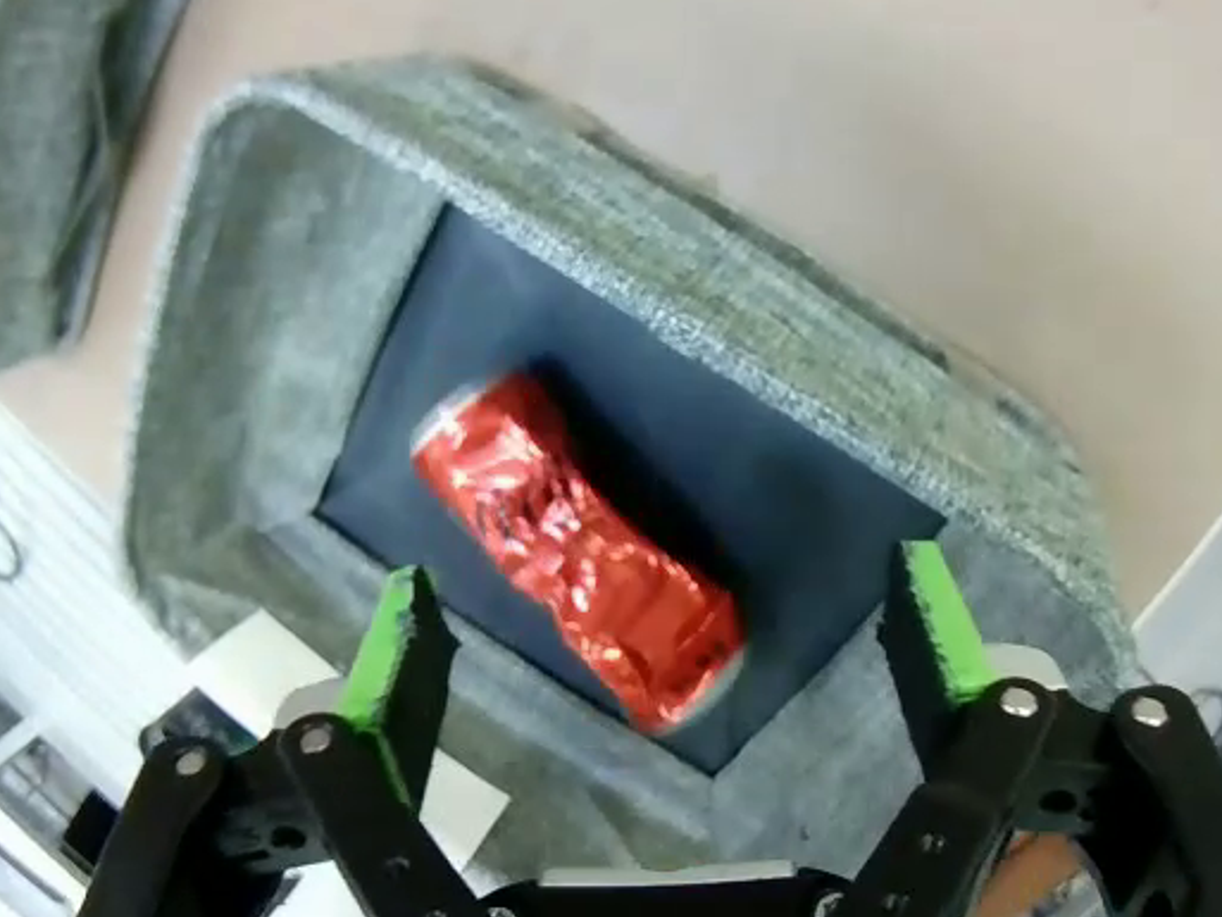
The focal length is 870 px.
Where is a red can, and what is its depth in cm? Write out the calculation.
Position in the image: (656, 627)
Endpoints: (454, 399), (716, 698)
Size in the image = √((716 - 454)² + (698 - 399)²) = 398 px
Actual size ≈ 13.9 cm
Depth = focal length × actual size / size in the image = 870 × 13.9 / 398 = 30.4 cm
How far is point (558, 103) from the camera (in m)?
0.272
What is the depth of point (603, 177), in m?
0.235
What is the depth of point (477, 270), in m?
0.290
